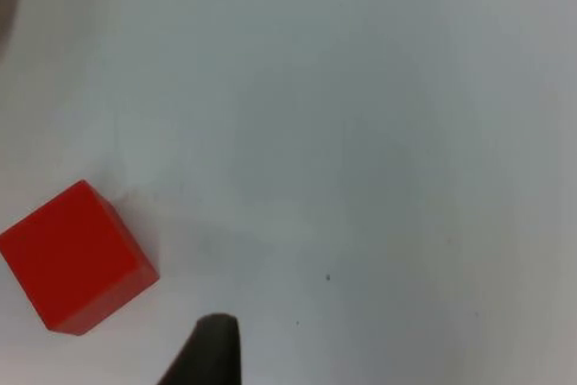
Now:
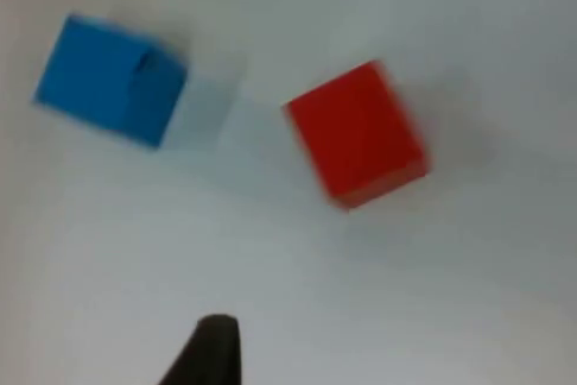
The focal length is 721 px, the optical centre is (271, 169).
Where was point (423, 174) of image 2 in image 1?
[151, 281]
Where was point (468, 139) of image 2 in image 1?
[190, 240]
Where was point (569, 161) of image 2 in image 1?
[280, 245]
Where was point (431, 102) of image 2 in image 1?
[152, 211]
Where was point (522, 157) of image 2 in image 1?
[241, 249]
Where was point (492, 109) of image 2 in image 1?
[207, 209]
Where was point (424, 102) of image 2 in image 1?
[145, 212]
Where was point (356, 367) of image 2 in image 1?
out of view
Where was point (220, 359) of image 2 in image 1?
on the gripper
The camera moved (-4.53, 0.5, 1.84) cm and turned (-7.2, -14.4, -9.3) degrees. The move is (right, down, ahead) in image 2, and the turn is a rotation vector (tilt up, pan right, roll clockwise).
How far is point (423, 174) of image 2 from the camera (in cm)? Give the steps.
Same point in image 1: (151, 281)
Lens distortion: small
Without the rotation = (151, 281) rotated by (7.2, 14.4, 9.3) degrees = (324, 183)
Parallax in x = 324 − 423 = -99 px
Pixels from centre = 324 − 271 = 53 px
Depth = (focal length × move right − pixels from centre × move ahead) / parallax = (721 × (-4.53) − 53 × 1.84) / (-99) = (-3266.13 − 97.52) / (-99) = -3363.65 / (-99) = 34.0 cm
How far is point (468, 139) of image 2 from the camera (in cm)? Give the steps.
Same point in image 1: (190, 240)
Lens distortion: small
Without the rotation = (190, 240) rotated by (7.2, 14.4, 9.3) degrees = (369, 150)
Parallax in x = 369 − 468 = -99 px
Pixels from centre = 369 − 271 = 98 px
Depth = (focal length × move right − pixels from centre × move ahead) / parallax = (721 × (-4.53) − 98 × 1.84) / (-99) = (-3266.13 − 180.32) / (-99) = -3446.45 / (-99) = 34.8 cm
